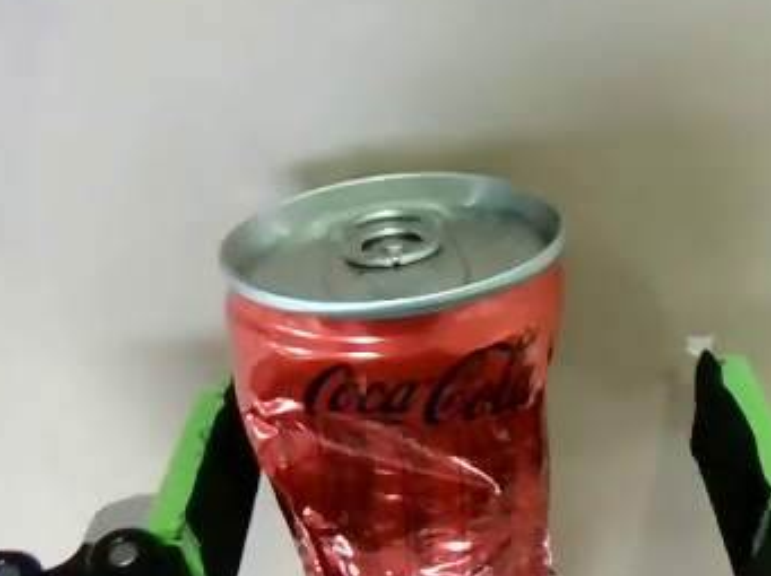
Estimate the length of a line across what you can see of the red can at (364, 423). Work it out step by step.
Real span ≈ 4.1 cm
Edges: (249, 431), (543, 412)
Apparent span = √((543 - 249)² + (431 - 412)²) = 295 px
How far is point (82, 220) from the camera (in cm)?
14.7
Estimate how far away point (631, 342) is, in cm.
15.0
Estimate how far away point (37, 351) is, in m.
0.156
